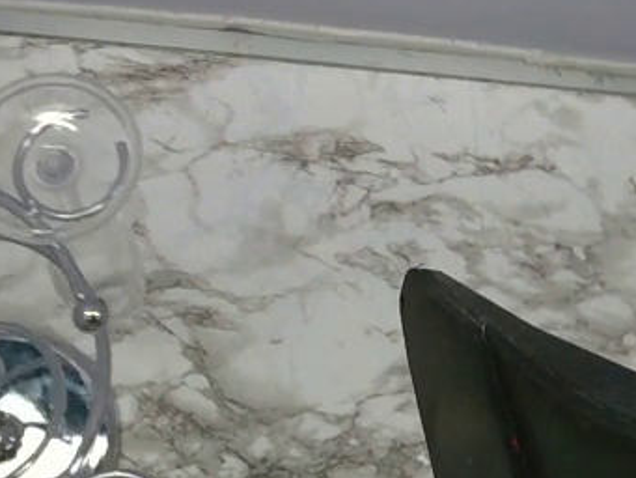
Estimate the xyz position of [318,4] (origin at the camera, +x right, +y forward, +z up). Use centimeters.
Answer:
(-0.1, 59.5, 19.2)

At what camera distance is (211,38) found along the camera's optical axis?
594mm

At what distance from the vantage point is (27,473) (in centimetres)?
44.6

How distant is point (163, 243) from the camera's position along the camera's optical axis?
529 mm

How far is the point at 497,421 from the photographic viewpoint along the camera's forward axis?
0.346 feet

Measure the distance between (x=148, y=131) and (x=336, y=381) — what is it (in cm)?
23.4

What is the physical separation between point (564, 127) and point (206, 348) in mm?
347

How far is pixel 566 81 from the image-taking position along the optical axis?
0.65 metres

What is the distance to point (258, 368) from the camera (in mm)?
515

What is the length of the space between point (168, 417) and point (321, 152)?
231 millimetres

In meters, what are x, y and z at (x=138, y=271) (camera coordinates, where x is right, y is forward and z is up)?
(-0.130, 0.519, -0.024)

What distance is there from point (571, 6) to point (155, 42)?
337mm

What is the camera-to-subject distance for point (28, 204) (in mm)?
263

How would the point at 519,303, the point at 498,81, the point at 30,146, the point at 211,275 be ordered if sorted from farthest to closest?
the point at 498,81
the point at 519,303
the point at 211,275
the point at 30,146

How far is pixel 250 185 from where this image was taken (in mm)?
558

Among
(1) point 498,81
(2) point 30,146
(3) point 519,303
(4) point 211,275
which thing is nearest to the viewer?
(2) point 30,146

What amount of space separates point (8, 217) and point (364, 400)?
12.68 inches

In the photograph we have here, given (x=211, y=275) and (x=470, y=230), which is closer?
(x=211, y=275)

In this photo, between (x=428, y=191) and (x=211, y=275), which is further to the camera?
(x=428, y=191)

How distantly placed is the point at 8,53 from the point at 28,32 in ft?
0.08

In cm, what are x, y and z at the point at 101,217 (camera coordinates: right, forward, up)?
(-8.0, 26.4, 0.8)

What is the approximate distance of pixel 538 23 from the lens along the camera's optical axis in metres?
0.63
